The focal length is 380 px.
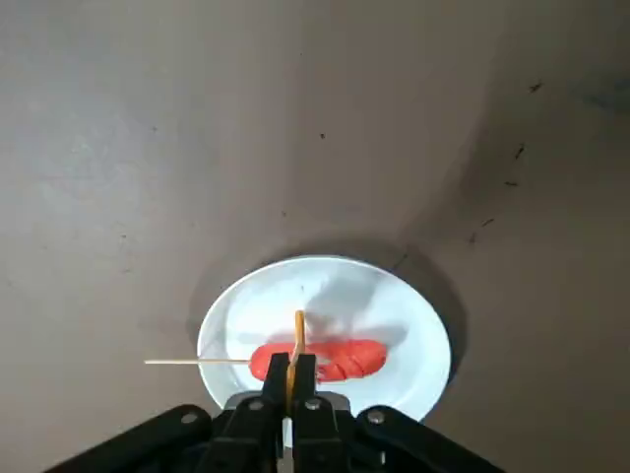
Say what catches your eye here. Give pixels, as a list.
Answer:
- sausage [320, 360]

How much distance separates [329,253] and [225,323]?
96 millimetres

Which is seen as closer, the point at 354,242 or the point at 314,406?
the point at 314,406

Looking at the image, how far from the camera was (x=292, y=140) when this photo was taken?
23.1cm

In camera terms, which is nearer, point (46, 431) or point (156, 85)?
point (156, 85)

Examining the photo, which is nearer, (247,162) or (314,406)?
(314,406)

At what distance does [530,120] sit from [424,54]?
0.072 metres

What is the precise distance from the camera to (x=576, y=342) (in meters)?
0.279

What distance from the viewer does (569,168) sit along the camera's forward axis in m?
0.228

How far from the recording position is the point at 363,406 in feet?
1.029

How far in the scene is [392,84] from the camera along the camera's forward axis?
215 mm

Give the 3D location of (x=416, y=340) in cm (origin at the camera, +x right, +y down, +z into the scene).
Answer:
(7.4, 7.5, 28.0)

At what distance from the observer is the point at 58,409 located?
1.135 ft

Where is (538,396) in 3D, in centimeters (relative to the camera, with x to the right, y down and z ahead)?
(17.9, 12.7, 30.3)

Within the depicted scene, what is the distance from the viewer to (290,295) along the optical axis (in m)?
0.273

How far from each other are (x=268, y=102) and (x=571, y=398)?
32.1 cm

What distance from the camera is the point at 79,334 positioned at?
12.10 inches

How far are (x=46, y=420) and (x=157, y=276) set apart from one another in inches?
8.28
